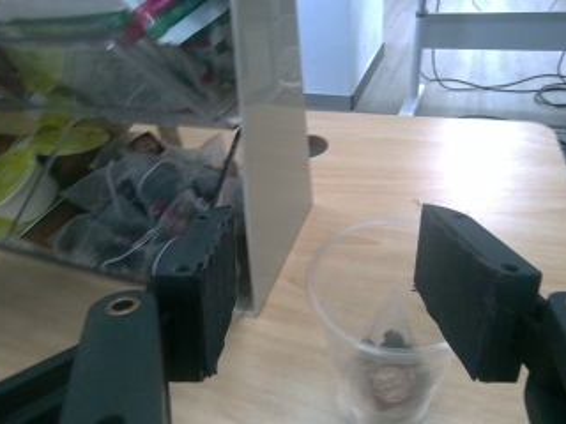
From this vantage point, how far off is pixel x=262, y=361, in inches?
In camera coordinates, pixel x=262, y=361 has a depth of 9.2 inches.
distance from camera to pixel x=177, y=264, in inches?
The range from the camera to pixel x=177, y=264 is 2.9 inches.
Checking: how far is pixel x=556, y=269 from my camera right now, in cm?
The range from the camera to pixel x=556, y=269 is 25.7 centimetres.
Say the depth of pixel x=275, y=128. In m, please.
The distance between the lens and pixel x=275, y=128 is 0.241 metres.
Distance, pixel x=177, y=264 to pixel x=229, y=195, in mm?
Between pixel x=177, y=264 and pixel x=229, y=195, the distance is 172 millimetres.
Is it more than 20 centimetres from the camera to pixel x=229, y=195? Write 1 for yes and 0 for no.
1
